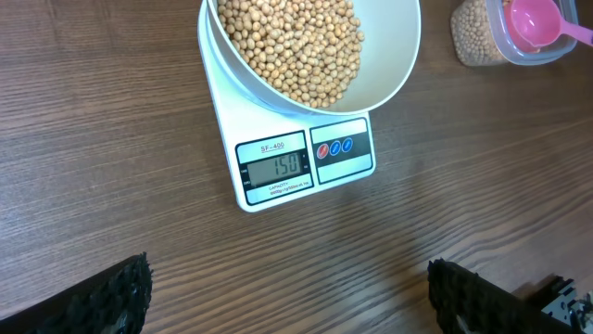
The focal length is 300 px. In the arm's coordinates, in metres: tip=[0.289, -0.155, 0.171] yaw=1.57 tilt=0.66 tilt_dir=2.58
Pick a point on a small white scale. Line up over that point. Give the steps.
Small white scale: pixel (297, 153)
Where the gripper would land: (216, 222)
Error right in the picture ≈ 0.068 m
Error up in the picture ≈ 0.063 m
Picture right, in the arm's axes = (cos(yaw), sin(yaw)) = (cos(1.57), sin(1.57)) = (0.001, 1.000)
Picture up, in the arm's axes = (-sin(yaw), cos(yaw)) = (-1.000, 0.001)
Move = error right * picture right + error up * picture up = 0.068 * (0.001, 1.000) + 0.063 * (-1.000, 0.001) = (-0.063, 0.068) m
Target = tip + move = (0.289, -0.155) + (-0.063, 0.068) = (0.226, -0.087) m
Distance to move = sqrt((-0.063)^2 + 0.068^2) = 0.093 m
Lined up to begin with (within 0.02 m)? 0.093 >= 0.02, so no
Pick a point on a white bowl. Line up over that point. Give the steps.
White bowl: pixel (390, 18)
Where the gripper would land: (216, 222)
Error right in the picture ≈ 0.128 m
Error up in the picture ≈ 0.177 m
Picture right, in the arm's axes = (cos(yaw), sin(yaw)) = (cos(1.57), sin(1.57)) = (0.001, 1.000)
Picture up, in the arm's axes = (-sin(yaw), cos(yaw)) = (-1.000, 0.001)
Move = error right * picture right + error up * picture up = 0.128 * (0.001, 1.000) + 0.177 * (-1.000, 0.001) = (-0.177, 0.128) m
Target = tip + move = (0.289, -0.155) + (-0.177, 0.128) = (0.112, -0.027) m
Distance to move = sqrt((-0.177)^2 + 0.128^2) = 0.218 m
Lined up to begin with (within 0.02 m)? 0.218 >= 0.02, so no
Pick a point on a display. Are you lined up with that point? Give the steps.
Display: pixel (271, 170)
Where the gripper would land: (216, 222)
Error right in the picture ≈ 0.043 m
Error up in the picture ≈ 0.047 m
Picture right, in the arm's axes = (cos(yaw), sin(yaw)) = (cos(1.57), sin(1.57)) = (0.001, 1.000)
Picture up, in the arm's axes = (-sin(yaw), cos(yaw)) = (-1.000, 0.001)
Move = error right * picture right + error up * picture up = 0.043 * (0.001, 1.000) + 0.047 * (-1.000, 0.001) = (-0.047, 0.043) m
Target = tip + move = (0.289, -0.155) + (-0.047, 0.043) = (0.242, -0.112) m
Distance to move = sqrt((-0.047)^2 + 0.043^2) = 0.064 m
Lined up (within 0.02 m)? 0.064 >= 0.02, so no
